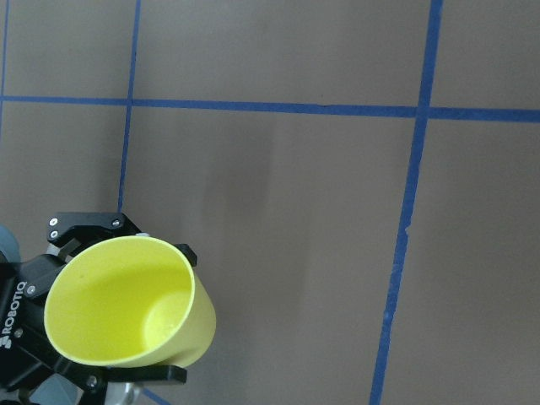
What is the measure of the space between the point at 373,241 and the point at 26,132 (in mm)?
672

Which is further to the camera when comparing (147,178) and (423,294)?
(147,178)

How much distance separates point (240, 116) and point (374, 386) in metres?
0.314

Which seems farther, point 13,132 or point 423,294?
point 13,132

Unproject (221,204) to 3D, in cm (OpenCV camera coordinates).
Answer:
(-5.8, 0.4, 46.4)

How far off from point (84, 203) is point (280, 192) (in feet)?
1.198

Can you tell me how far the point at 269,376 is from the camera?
0.430 metres

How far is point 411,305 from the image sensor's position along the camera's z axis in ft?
1.134

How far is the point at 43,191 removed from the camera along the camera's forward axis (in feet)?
2.255

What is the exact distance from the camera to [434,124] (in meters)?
0.333

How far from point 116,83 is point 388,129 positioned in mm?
413

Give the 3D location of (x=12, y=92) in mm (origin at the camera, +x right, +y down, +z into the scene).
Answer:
(-496, -209, 746)

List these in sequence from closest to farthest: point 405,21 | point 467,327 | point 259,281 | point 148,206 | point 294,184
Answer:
point 467,327
point 405,21
point 294,184
point 259,281
point 148,206

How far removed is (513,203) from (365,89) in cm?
16.0

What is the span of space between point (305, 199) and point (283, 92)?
0.385 feet

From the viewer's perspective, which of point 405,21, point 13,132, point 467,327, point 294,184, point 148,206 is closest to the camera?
point 467,327

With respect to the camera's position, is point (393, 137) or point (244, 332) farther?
point (244, 332)

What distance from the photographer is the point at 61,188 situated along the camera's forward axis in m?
0.656

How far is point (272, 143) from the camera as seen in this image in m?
0.424

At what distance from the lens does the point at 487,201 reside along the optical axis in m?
0.313

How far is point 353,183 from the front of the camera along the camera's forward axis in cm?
37.4

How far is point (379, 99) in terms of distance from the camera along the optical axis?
14.15 inches

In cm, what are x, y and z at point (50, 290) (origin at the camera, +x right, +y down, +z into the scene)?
(-12.7, 5.2, 22.4)
